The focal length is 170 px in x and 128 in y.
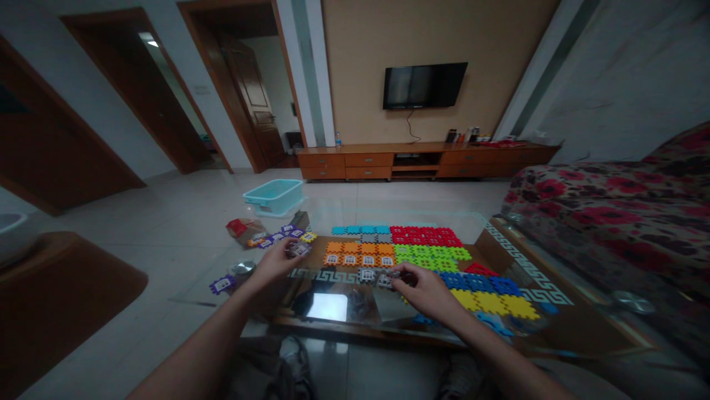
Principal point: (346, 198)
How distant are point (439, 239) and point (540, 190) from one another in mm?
838

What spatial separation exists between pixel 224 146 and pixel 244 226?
6.511 ft

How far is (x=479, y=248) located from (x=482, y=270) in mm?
577

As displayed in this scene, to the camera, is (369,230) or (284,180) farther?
(284,180)

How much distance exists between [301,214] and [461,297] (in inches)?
29.58

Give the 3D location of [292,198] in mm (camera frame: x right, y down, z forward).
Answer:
(-248, -3, 796)

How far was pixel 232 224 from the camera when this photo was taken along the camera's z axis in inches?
50.07

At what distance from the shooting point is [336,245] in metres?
0.57

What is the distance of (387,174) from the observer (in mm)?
1960

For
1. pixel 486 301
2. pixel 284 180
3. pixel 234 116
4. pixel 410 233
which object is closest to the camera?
pixel 486 301

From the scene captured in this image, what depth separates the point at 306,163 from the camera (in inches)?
77.33

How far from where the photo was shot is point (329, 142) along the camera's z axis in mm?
2140

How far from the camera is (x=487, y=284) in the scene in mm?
421

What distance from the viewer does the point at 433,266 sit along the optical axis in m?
0.48

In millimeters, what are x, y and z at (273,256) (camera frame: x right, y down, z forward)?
(-157, 164, 371)

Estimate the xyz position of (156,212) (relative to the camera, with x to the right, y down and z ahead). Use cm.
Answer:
(-210.1, 19.1, 189.8)

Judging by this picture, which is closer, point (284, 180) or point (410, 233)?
point (410, 233)

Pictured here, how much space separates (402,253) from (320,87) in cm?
209.6

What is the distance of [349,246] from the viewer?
563 mm

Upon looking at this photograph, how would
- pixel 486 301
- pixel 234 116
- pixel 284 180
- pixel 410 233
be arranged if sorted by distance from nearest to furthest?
pixel 486 301 < pixel 410 233 < pixel 284 180 < pixel 234 116

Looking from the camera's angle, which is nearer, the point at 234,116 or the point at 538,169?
the point at 538,169

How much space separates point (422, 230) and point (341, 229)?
299 millimetres

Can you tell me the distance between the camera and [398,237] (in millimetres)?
596
